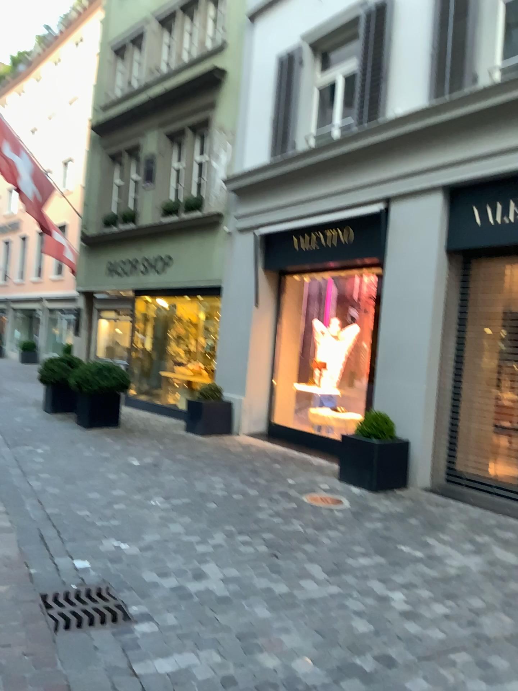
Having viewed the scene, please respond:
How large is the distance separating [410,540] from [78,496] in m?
2.62

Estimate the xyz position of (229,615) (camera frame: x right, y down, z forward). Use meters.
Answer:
(-0.14, 1.37, 2.83)

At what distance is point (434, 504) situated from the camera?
195 inches

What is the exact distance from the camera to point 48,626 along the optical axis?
2.62 m

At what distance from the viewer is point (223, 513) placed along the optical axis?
4.45m

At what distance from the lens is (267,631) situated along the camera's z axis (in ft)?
8.82

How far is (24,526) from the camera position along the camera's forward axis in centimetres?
394

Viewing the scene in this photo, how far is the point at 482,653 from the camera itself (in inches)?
104

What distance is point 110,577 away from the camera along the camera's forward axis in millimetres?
3193

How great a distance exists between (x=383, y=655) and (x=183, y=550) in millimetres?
1515

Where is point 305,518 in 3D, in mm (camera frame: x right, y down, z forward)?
(363, 1394, 4445)

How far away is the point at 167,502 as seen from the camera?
15.2 feet

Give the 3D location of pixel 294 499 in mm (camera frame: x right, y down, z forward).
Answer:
(309, 1382, 4922)

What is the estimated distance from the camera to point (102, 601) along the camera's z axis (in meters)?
2.90
